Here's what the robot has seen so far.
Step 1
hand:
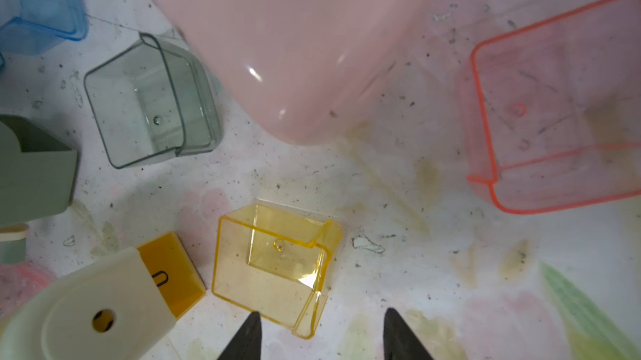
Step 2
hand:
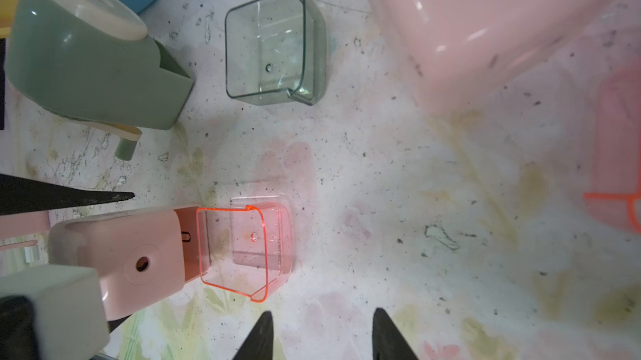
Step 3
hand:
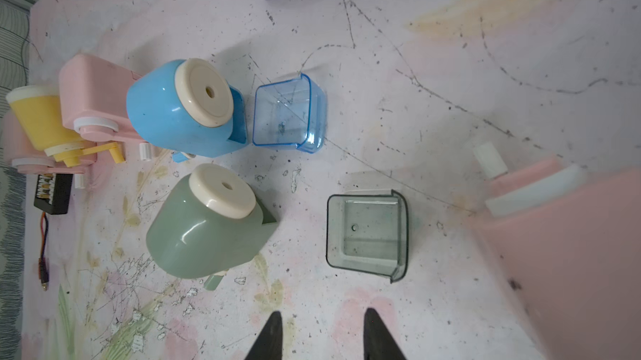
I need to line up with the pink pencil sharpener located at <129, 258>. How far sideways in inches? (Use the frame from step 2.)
4 to the left
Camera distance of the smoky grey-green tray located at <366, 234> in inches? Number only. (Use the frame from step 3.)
8
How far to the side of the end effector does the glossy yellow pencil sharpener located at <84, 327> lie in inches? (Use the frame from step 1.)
4 to the left
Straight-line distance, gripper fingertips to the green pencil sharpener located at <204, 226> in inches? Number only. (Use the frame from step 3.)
4
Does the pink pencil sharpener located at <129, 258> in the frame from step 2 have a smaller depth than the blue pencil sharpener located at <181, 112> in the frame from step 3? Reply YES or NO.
YES
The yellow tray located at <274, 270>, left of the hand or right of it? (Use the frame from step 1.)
left
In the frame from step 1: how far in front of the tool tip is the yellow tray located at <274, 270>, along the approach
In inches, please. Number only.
2
